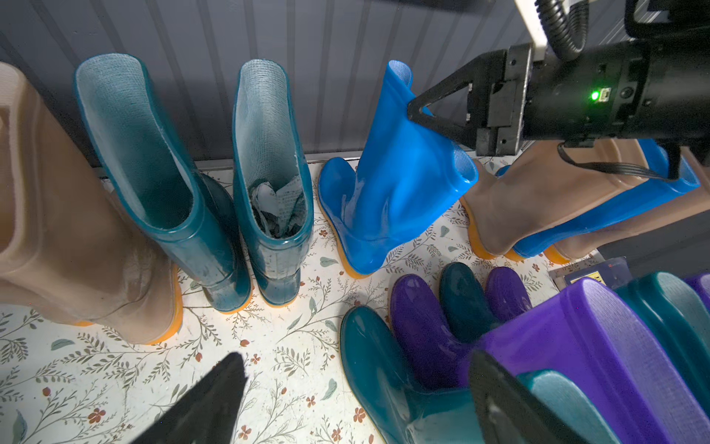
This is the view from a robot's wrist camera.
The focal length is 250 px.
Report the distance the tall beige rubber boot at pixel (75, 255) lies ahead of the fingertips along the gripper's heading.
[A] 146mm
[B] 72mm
[B]

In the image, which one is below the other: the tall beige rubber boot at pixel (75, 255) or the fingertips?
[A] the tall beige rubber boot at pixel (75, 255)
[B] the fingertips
[B]

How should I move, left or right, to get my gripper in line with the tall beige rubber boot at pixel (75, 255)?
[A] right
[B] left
[B]

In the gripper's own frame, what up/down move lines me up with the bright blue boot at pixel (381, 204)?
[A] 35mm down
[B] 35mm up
[A]

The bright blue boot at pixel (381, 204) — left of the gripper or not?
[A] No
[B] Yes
[A]

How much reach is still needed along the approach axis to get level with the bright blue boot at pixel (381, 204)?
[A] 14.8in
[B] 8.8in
[B]

